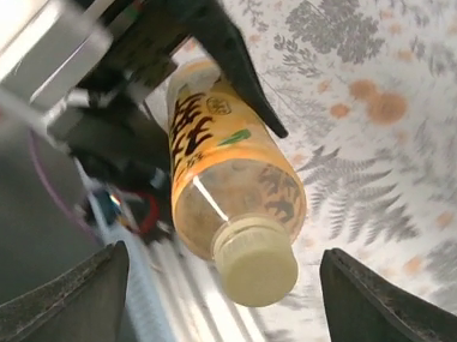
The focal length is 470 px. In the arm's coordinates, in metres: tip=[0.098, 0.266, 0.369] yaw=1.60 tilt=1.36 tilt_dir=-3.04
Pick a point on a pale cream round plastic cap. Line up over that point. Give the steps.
Pale cream round plastic cap: pixel (254, 259)
Spot straight below the gripper: (253, 282)
Error right in the image ≈ 0.002 m
Error up in the image ≈ 0.007 m
Image right, in the arm's axes = (cos(yaw), sin(yaw)) = (cos(1.60), sin(1.60)) = (-0.029, 1.000)
Image up, in the arm's axes = (-sin(yaw), cos(yaw)) = (-1.000, -0.029)
Move = error right × image right + error up × image up = 0.002 × (-0.029, 1.000) + 0.007 × (-1.000, -0.029) = (-0.007, 0.002) m
Target = tip + move = (0.098, 0.266) + (-0.007, 0.002) = (0.091, 0.268) m
Distance to move = √((-0.007)² + 0.002²) = 0.007 m
Already lined up (within 0.02 m)? 0.007 < 0.02, so yes
